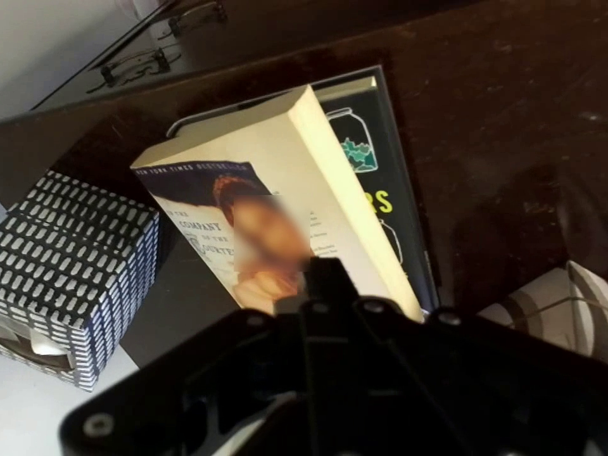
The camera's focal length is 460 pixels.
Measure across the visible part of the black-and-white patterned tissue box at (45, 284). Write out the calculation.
True size ≈ 16.7 cm
Edge pixels: (6, 355), (100, 188)
Size in pixels = √((100 - 6)² + (355 - 188)²) = 192 px
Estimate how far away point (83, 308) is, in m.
0.341
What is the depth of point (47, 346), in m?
0.368
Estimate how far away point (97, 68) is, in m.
0.513
